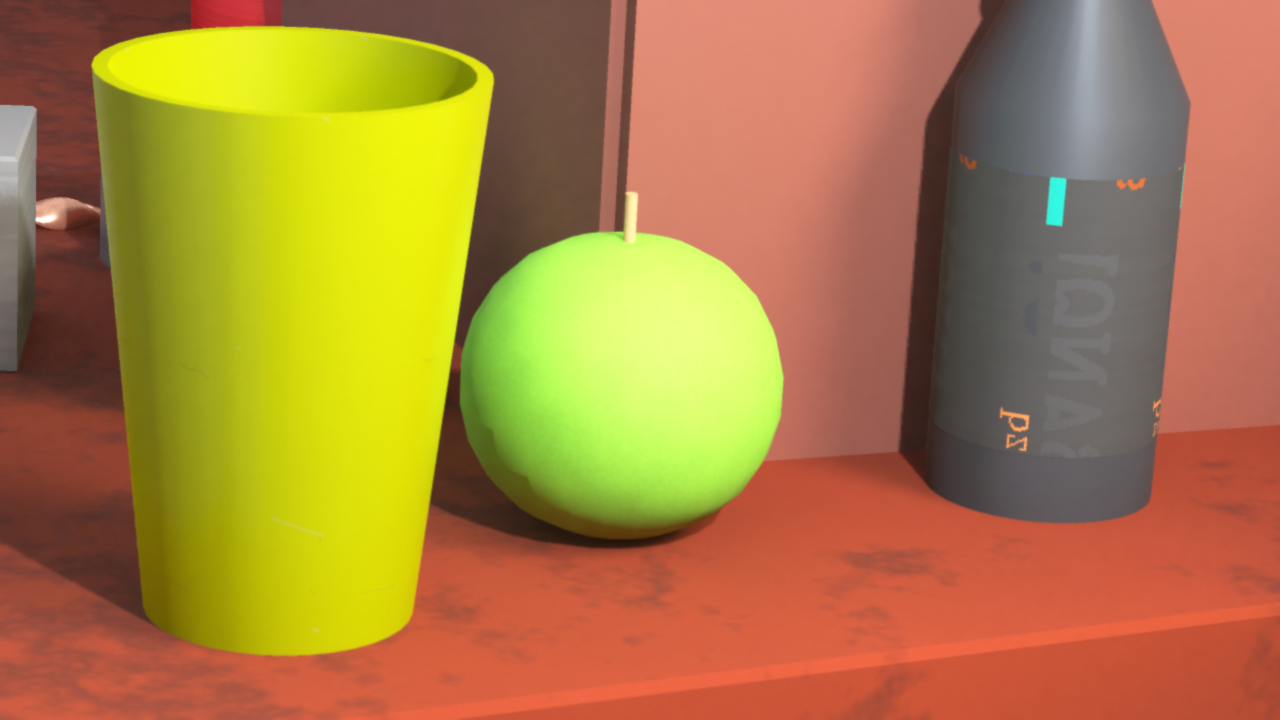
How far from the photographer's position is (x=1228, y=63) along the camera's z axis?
2.774 ft

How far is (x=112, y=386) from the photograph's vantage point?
85.9 centimetres

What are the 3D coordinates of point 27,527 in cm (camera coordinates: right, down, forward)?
(-12.6, 3.5, 76.5)

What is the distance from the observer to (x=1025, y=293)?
0.790 m

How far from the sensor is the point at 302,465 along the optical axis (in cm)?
69.1

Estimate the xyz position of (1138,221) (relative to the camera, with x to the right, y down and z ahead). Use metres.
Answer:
(0.106, -0.029, 0.788)

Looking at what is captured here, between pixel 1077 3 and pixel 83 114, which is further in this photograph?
pixel 83 114

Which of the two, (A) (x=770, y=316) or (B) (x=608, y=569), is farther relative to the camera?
(A) (x=770, y=316)

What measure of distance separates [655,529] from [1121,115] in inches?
5.16

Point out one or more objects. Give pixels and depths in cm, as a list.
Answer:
- cup [285,318]: 67.9 cm

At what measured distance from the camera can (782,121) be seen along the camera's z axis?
0.810 meters

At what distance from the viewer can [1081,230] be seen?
784 millimetres

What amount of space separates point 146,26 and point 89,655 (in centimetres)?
55.9

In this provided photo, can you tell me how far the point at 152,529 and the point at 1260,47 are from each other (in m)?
0.292

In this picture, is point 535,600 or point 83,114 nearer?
point 535,600

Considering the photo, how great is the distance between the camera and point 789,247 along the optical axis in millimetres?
819

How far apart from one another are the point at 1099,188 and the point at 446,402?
0.554ft

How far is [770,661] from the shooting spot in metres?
0.717
